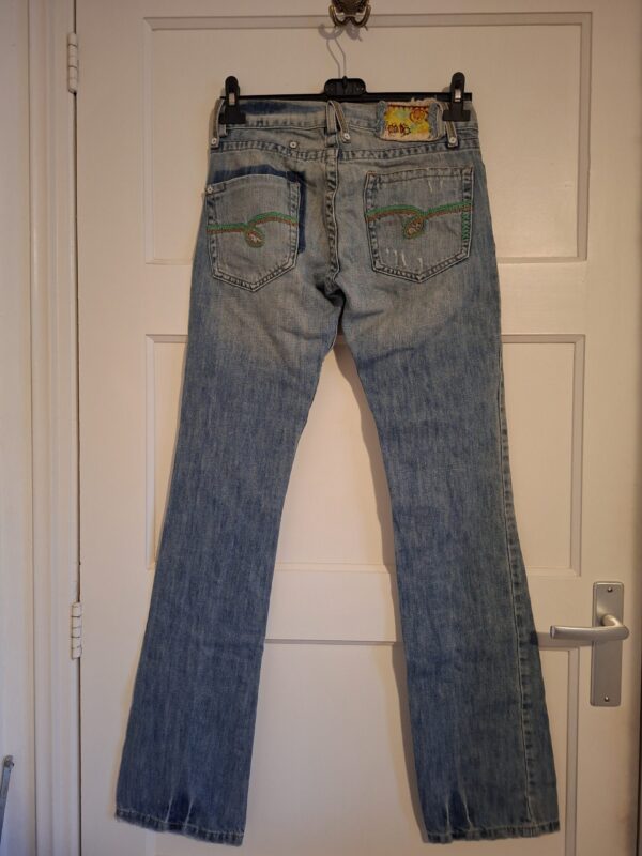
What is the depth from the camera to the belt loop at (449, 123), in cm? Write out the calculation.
Edge pixels: (446, 104), (453, 149)
True size parallel to the image plane ~ 6.2 cm
Size in pixels = sqrt((453 - 446)**2 + (149 - 104)**2) = 46 px
Focal length ~ 570 px
Depth = focal length * true size / size in pixels = 570 * 6.2 / 46 = 76.8 cm
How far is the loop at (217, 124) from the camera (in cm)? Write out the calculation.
Edge pixels: (221, 97), (217, 148)
True size parallel to the image plane ~ 7.1 cm
Size in pixels = sqrt((221 - 217)**2 + (148 - 97)**2) = 51 px
Depth = focal length * true size / size in pixels = 570 * 7.1 / 51 = 79.4 cm
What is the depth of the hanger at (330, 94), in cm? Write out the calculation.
Edge pixels: (222, 98), (471, 97)
True size parallel to the image plane ~ 34.0 cm
Size in pixels = sqrt((471 - 222)**2 + (98 - 97)**2) = 249 px
Depth = focal length * true size / size in pixels = 570 * 34.0 / 249 = 77.8 cm
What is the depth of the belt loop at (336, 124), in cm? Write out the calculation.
Edge pixels: (331, 100), (344, 143)
True size parallel to the image plane ~ 6.0 cm
Size in pixels = sqrt((344 - 331)**2 + (143 - 100)**2) = 45 px
Depth = focal length * true size / size in pixels = 570 * 6.0 / 45 = 76.0 cm
